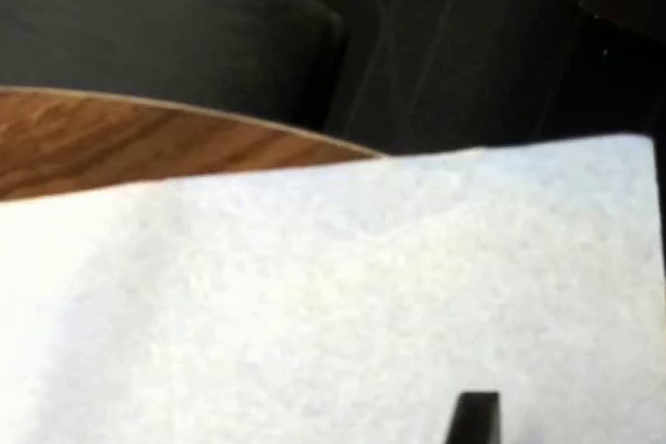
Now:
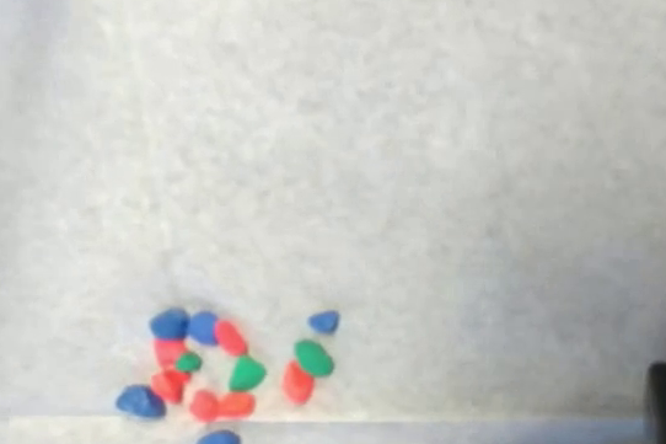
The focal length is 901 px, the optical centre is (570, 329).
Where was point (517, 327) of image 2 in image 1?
out of view
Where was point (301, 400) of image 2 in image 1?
out of view
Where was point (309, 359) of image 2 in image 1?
out of view
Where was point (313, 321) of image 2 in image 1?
out of view
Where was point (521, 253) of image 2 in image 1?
out of view
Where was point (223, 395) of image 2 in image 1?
out of view
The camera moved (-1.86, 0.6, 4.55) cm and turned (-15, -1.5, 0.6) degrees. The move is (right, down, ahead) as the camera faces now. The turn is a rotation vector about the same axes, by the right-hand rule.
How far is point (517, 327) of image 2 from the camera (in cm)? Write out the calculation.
Same point in image 1: out of view, so can't triangulate
Estimated depth ≈ 17.9 cm
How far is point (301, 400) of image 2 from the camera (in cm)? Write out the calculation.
Same point in image 1: out of view, so can't triangulate
Estimated depth ≈ 19.2 cm
